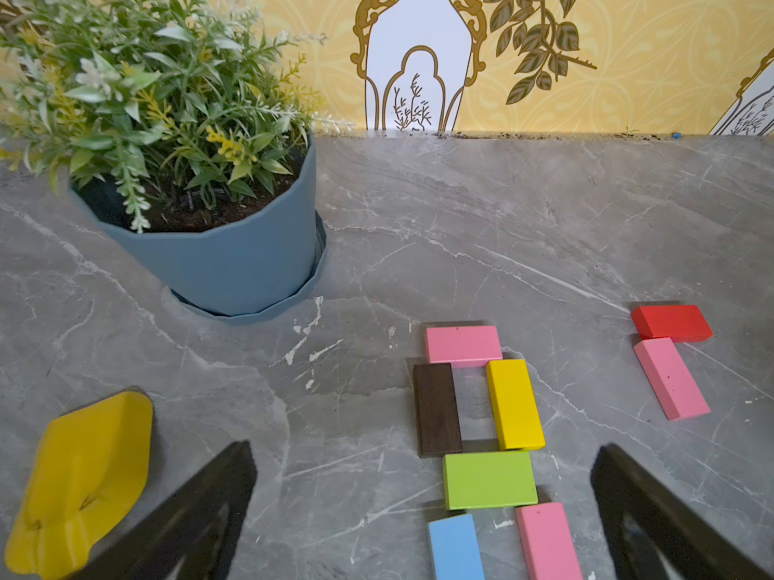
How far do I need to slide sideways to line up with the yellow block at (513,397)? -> right by 7.2 cm
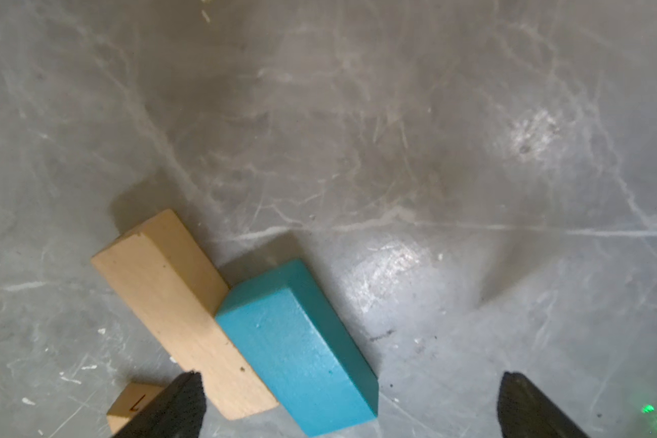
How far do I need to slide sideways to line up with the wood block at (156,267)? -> left by 5.9 cm
